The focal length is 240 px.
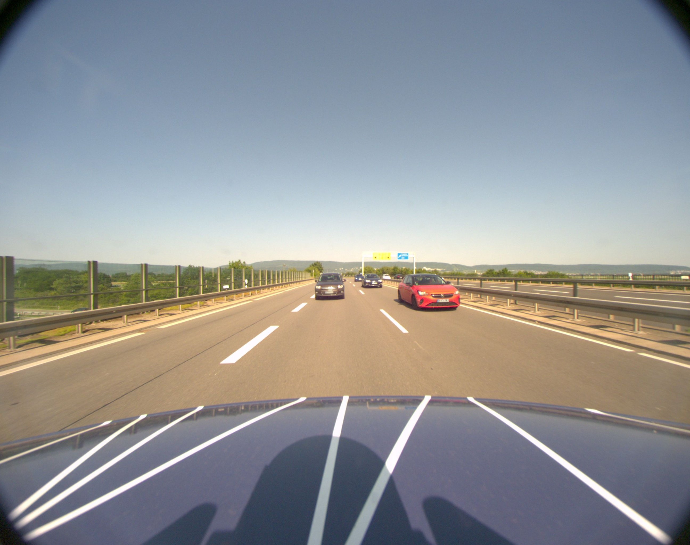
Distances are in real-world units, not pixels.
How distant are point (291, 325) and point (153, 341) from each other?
374 centimetres

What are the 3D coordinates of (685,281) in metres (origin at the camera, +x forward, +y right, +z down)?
(15.40, 21.59, 0.39)

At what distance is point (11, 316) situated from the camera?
5.86 meters

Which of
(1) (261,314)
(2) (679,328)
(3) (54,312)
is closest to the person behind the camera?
(2) (679,328)

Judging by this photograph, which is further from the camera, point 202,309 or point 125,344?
point 202,309

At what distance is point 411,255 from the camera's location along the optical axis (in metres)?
71.8

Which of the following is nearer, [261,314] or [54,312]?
[54,312]

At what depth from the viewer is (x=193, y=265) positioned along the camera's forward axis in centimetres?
6704

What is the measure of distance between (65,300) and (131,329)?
1.86 metres

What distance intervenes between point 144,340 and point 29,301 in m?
2.95

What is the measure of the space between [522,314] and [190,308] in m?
14.2

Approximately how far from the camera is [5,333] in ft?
15.7

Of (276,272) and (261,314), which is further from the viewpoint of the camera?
(276,272)

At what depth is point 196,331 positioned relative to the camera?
7665 mm

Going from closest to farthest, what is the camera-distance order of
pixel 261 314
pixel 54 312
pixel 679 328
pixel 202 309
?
1. pixel 679 328
2. pixel 54 312
3. pixel 261 314
4. pixel 202 309

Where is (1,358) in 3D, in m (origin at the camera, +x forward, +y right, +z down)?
(5.06, -7.20, 1.74)

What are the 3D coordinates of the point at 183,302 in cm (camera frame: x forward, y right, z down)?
(1008, -679, 114)

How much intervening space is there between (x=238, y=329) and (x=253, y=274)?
49.1ft

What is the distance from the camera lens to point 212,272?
14.9 metres

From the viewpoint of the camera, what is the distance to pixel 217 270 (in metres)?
15.8

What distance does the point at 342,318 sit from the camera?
8977mm

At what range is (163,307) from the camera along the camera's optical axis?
907 cm

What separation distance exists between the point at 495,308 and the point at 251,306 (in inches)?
469
